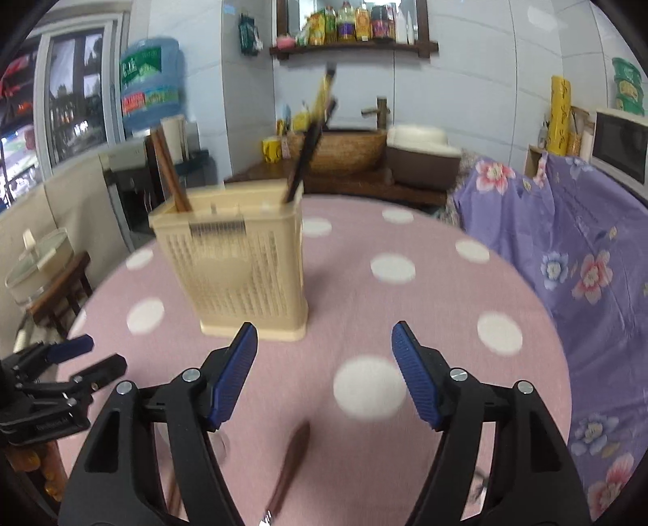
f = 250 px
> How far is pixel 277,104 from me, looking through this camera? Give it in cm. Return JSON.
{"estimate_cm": 106.3}
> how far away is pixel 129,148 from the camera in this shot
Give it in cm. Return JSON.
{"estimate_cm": 62.4}
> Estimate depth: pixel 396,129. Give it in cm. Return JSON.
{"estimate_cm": 61.8}
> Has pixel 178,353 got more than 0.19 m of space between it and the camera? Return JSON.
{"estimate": true}
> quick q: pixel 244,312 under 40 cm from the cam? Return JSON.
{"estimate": true}
